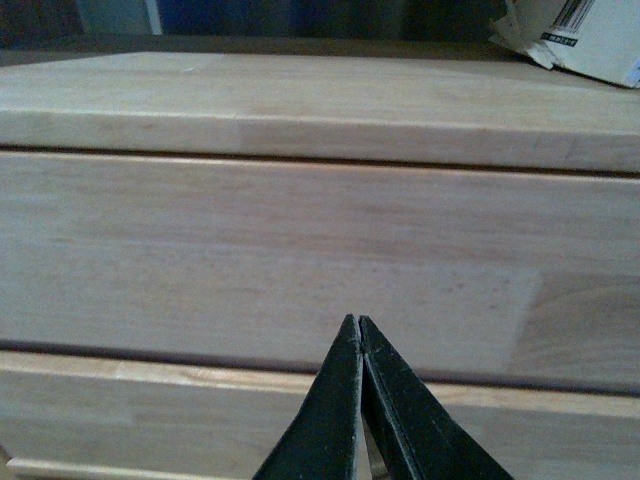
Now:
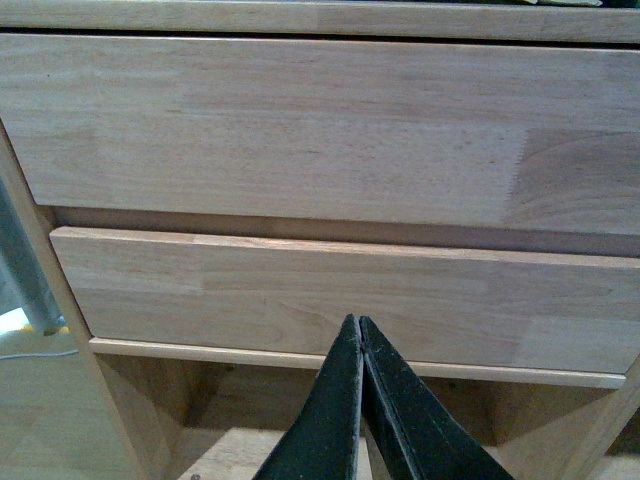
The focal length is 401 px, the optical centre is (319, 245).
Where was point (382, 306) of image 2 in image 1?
hidden
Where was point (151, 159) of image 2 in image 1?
[44, 291]
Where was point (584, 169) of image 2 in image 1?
[617, 317]
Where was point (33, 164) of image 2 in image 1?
out of view
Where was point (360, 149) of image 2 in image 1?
[314, 289]
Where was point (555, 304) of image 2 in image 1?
[571, 450]
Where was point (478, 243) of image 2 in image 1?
[474, 383]
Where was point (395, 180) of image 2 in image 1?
hidden
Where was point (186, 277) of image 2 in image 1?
[111, 409]
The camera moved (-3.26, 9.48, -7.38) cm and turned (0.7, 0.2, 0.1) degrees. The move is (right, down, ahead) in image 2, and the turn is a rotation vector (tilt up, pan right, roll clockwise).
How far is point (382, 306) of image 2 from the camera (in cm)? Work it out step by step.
Match in image 1: hidden, so can't triangulate
Depth ~ 36.4 cm
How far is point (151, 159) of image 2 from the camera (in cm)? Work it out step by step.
Match in image 1: (44, 291)
Lens distortion: small
With the camera's turn undone = (44, 291) rotated by (-0.7, -0.2, -0.1) degrees = (42, 297)
Shift in y = 297 - 159 = 138 px
Pixels from centre = 297 - 245 = 52 px
Depth = (focal length * move down - pixels from centre * move ahead) / shift = (401 * 9.48 - 52 * (-7.38)) / 138 = (3801.48 - (-383.76)) / 138 = 4185.24 / 138 = 30.3 cm
